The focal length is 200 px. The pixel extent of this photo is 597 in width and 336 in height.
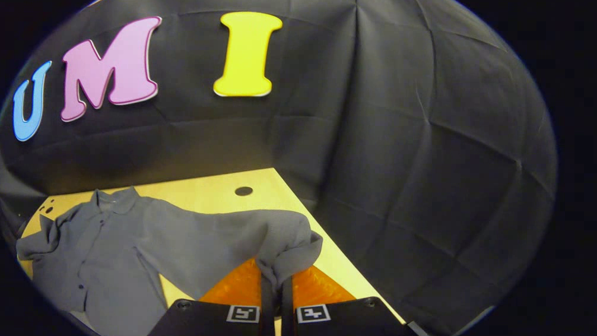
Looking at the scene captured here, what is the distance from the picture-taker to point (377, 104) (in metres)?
0.502

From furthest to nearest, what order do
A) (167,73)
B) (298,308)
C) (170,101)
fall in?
1. (170,101)
2. (167,73)
3. (298,308)

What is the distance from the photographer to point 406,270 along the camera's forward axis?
0.492 metres

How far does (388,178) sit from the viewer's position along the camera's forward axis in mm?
526

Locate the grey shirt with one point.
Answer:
(98, 252)

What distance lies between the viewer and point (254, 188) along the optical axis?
556 mm

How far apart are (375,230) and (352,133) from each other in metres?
0.368

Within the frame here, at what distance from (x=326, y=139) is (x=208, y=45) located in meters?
0.501

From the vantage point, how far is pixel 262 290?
79 millimetres

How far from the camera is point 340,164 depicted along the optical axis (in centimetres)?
63.8

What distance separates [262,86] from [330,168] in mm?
387

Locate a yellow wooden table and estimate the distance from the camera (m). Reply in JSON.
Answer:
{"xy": [223, 195], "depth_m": 0.505}

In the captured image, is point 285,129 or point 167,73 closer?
point 167,73

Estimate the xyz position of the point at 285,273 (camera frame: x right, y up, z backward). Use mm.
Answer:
(-6, -71, -98)

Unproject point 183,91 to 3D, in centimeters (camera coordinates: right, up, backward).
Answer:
(-29.3, 23.6, -39.8)

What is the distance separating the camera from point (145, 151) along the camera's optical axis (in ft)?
1.439

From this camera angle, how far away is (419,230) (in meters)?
0.469

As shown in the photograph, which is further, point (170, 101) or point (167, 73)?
point (170, 101)

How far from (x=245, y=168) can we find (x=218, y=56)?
431 mm
